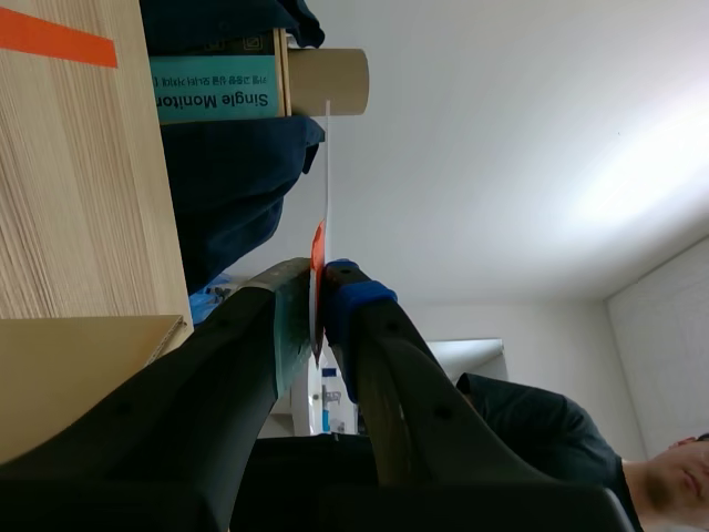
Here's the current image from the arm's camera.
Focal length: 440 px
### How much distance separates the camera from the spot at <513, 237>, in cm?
177.1 centimeters.

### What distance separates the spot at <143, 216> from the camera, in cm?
36.3 centimeters.

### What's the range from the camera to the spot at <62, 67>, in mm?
264 millimeters.

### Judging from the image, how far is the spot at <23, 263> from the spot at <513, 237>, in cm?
174.2 centimeters.

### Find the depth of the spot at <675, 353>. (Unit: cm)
196.6 centimeters.

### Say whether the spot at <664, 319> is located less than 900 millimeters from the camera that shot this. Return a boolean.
False

